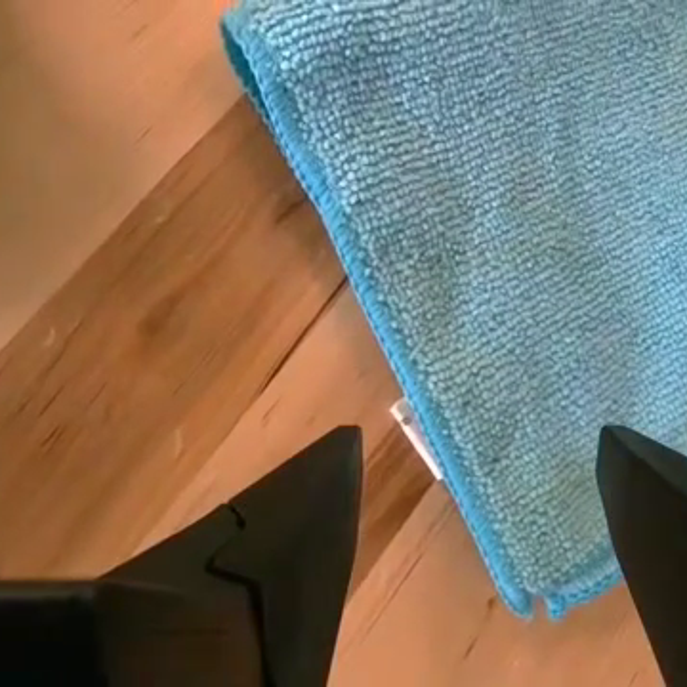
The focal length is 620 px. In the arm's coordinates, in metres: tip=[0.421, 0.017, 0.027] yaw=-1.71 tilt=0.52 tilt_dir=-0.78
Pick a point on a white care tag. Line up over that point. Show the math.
White care tag: pixel (401, 411)
Going straight down, the gripper lands at: (437, 443)
Error right in the picture ≈ -0.006 m
Error up in the picture ≈ 0.007 m
Picture right, in the arm's axes = (cos(yaw), sin(yaw)) = (cos(-1.71), sin(-1.71)) = (-0.139, -0.990)
Picture up, in the arm's axes = (-sin(yaw), cos(yaw)) = (0.990, -0.139)
Move = error right × picture right + error up × picture up = -0.006 × (-0.139, -0.990) + 0.007 × (0.990, -0.139) = (0.008, 0.005) m
Goal = tip + move = (0.421, 0.017) + (0.008, 0.005) = (0.429, 0.022) m
Distance to move = √(0.008² + 0.005²) = 0.009 m
Lined up already (within 0.02 m)? 0.009 < 0.02, so yes
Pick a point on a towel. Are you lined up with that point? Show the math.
Towel: pixel (678, 203)
Going straight down, the gripper lands at: (437, 443)
Error right in the picture ≈ 0.067 m
Error up in the picture ≈ 0.061 m
Picture right, in the arm's axes = (cos(yaw), sin(yaw)) = (cos(-1.71), sin(-1.71)) = (-0.139, -0.990)
Picture up, in the arm's axes = (-sin(yaw), cos(yaw)) = (0.990, -0.139)
Move = error right × picture right + error up × picture up = 0.067 × (-0.139, -0.990) + 0.061 × (0.990, -0.139) = (0.051, -0.075) m
Goal = tip + move = (0.421, 0.017) + (0.051, -0.075) = (0.472, -0.058) m
Distance to move = √(0.051² + (-0.075)²) = 0.091 m
Lined up (within 0.02 m)? 0.091 ≥ 0.02, so no
